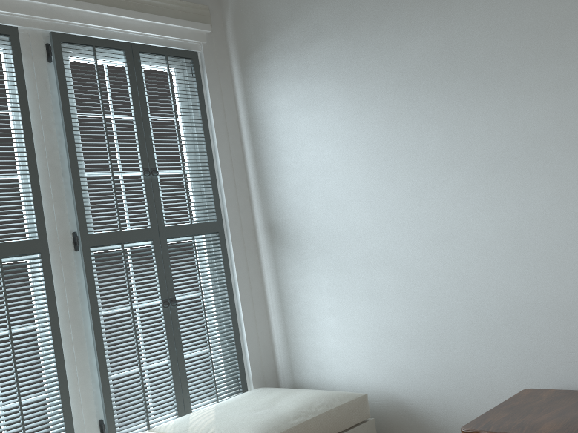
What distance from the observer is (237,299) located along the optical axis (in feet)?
12.2

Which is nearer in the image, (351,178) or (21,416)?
(21,416)

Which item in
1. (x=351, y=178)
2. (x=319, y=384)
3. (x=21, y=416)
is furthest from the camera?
(x=319, y=384)

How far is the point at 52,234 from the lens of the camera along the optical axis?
9.90 ft

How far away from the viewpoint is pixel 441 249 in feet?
9.81

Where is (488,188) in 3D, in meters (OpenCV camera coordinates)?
(0.85, -0.12, 2.81)

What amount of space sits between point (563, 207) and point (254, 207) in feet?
5.85

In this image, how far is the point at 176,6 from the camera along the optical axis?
3.67 m

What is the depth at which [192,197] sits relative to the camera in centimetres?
364

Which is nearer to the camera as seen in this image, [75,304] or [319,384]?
[75,304]

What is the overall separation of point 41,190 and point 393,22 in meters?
1.80

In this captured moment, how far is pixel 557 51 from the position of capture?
2.57 m

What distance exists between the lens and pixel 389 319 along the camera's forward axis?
3218 millimetres

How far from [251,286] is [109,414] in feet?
3.60

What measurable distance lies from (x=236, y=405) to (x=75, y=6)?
2.09 meters

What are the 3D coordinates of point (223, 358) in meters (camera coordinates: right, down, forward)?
(-0.35, 0.77, 3.55)

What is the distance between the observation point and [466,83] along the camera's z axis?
2.85m

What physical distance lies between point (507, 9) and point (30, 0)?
211cm

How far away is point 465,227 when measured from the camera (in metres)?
2.90

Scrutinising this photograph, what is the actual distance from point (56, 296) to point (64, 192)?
1.60 ft

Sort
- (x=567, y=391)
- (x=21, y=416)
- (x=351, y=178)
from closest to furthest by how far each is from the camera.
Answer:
(x=567, y=391) → (x=21, y=416) → (x=351, y=178)

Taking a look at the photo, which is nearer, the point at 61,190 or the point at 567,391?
the point at 567,391

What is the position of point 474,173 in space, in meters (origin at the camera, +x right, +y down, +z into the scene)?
(0.81, -0.19, 2.85)
